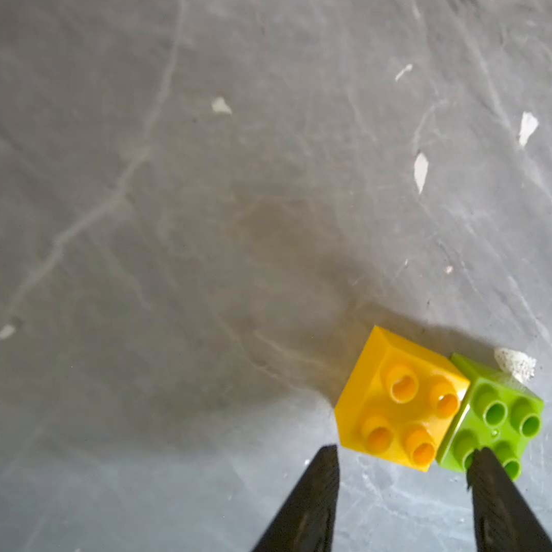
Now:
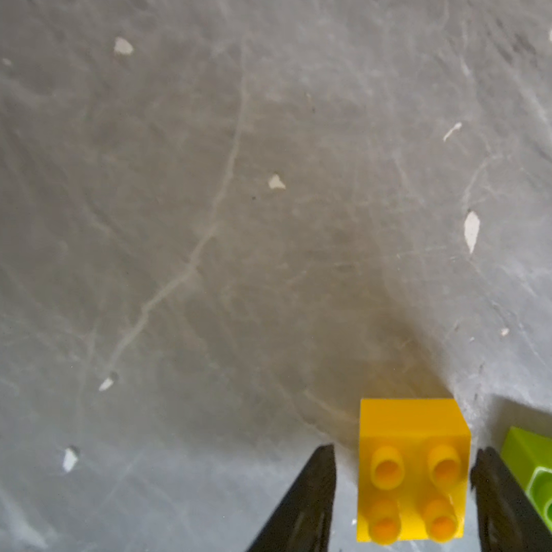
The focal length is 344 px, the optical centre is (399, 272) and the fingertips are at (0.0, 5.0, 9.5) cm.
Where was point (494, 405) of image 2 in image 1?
[439, 338]
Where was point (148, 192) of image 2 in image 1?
[59, 102]
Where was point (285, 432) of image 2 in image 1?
[233, 376]
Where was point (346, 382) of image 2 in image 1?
[298, 321]
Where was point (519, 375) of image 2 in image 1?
[461, 309]
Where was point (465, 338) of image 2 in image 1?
[413, 276]
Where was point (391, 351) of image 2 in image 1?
[343, 289]
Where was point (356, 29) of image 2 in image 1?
out of view
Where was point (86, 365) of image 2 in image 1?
out of view
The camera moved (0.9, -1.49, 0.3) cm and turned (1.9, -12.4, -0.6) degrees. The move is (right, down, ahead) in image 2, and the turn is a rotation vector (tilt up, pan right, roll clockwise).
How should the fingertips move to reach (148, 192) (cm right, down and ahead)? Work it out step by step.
Same point in image 1: (59, 102)
Lens distortion: small, but non-square pixels can throw off triangulation
Depth by eye ≈ 9.7 cm
Right of the camera ≈ -7.1 cm
Down from the camera ≈ -2.1 cm
From the fingertips = (right, down, depth) − fingertips = (-7.1, -2.1, 9.7) − (0.0, 5.0, 9.5) = (-7.1, -7.1, 0.2) cm
Between the fingers? no
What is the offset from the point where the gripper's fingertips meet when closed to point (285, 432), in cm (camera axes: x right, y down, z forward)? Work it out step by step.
Same point in image 1: (233, 376)
Lens distortion: small
Corrected for the turn = (233, 376) rotated by (-1.9, 12.4, 0.6) degrees = (315, 379)
Shift in y = 379 − 432 = -53 px
Pixels from centre = 379 − 272 = 107 px
Depth = (focal length × move down − pixels from centre × move ahead) ÷ shift = (344 × (-1.49) − 107 × 0.3) ÷ (-53) = (-512.56 − 32.1) ÷ (-53) = -544.66 ÷ (-53) = 10.3 cm
Right of the camera ≈ -3.4 cm
Down from the camera ≈ 4.5 cm
From the fingertips = (right, down, depth) − fingertips = (-3.4, 4.5, 10.3) − (0.0, 5.0, 9.5) = (-3.4, -0.5, 0.8) cm
Between the fingers? maybe
